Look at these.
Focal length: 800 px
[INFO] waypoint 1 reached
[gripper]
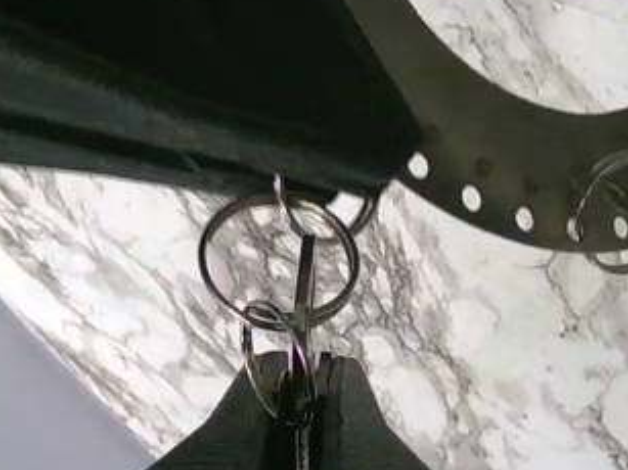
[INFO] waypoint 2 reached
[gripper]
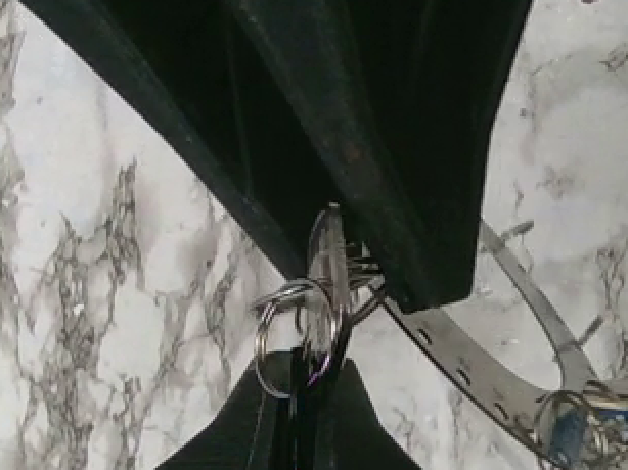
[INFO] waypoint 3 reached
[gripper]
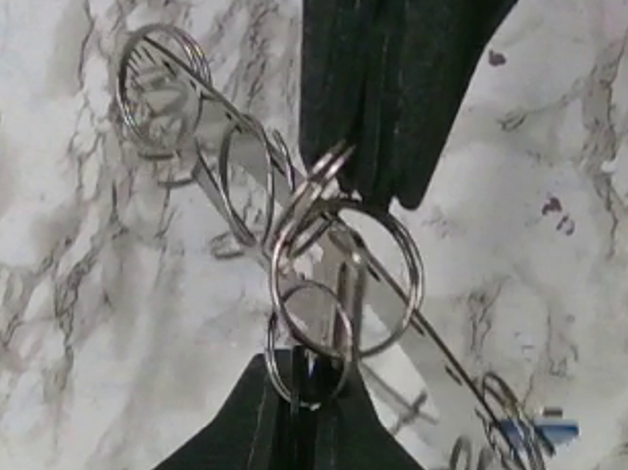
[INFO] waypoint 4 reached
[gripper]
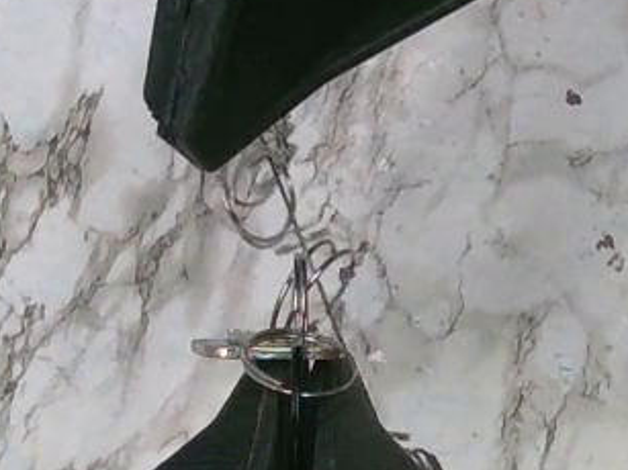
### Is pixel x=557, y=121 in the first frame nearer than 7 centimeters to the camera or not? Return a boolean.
false

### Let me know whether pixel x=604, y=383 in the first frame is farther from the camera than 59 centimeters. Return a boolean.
false

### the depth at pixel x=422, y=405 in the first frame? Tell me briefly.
About 56 centimeters from the camera.

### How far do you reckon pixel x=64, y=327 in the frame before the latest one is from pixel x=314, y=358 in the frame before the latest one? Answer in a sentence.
I get 30 centimeters.

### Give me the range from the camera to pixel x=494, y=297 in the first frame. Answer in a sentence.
The camera is 46 centimeters from pixel x=494, y=297 in the first frame.

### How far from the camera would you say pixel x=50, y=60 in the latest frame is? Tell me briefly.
46 centimeters from the camera.

